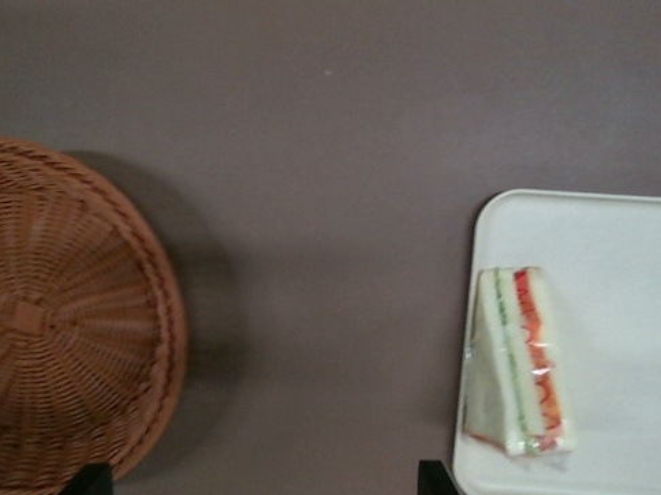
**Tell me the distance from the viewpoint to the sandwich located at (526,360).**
37.0 centimetres

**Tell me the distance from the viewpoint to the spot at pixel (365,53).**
41.9 centimetres

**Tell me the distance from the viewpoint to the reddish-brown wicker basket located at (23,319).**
45.0 centimetres

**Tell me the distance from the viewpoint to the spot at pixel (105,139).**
44.2 centimetres

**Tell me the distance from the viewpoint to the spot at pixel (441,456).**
45.0 centimetres

